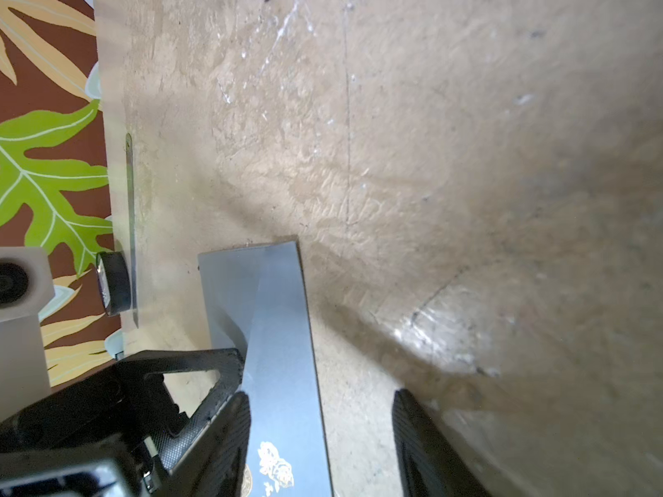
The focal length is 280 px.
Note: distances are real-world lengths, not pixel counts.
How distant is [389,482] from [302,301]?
0.072 metres

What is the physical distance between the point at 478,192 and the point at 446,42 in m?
0.038

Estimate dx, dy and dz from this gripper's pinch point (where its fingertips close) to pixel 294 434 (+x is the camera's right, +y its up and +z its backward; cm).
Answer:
(-1.5, -3.6, -4.4)

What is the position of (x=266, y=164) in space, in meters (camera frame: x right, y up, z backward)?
(-0.031, 0.037, -0.131)

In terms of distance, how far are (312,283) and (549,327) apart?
0.078 m

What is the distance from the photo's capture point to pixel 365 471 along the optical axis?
0.371ft

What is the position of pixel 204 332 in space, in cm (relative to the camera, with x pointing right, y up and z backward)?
(-9.6, -5.9, -20.5)

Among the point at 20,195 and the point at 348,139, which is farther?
the point at 20,195

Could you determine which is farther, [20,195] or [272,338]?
[20,195]

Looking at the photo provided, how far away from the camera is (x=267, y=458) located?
16.0 centimetres

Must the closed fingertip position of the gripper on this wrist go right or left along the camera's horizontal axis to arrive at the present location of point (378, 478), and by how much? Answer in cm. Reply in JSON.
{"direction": "right", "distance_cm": 2.1}

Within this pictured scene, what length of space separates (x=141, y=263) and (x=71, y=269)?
0.196 metres

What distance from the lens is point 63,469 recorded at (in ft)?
0.246

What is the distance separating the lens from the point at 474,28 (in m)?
0.070

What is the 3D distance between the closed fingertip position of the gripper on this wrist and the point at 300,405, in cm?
4.4

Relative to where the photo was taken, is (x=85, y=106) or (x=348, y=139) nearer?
(x=348, y=139)

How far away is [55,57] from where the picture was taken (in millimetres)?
333

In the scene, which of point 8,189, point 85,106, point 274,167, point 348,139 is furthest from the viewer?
point 85,106

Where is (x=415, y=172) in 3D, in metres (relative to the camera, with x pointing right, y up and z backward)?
(0.025, 0.021, -0.084)

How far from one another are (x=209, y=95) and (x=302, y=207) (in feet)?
0.323

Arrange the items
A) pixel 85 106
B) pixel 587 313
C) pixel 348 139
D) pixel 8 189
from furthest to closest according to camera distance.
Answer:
1. pixel 85 106
2. pixel 8 189
3. pixel 348 139
4. pixel 587 313

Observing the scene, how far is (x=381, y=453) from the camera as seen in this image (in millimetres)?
106

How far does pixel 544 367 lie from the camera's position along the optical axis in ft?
0.229

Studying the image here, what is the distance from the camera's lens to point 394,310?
9.4 centimetres

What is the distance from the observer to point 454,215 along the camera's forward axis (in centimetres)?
7.8

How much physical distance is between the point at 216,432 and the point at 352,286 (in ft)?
0.193

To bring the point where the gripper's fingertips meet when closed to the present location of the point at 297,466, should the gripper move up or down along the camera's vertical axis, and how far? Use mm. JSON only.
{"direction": "down", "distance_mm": 53}
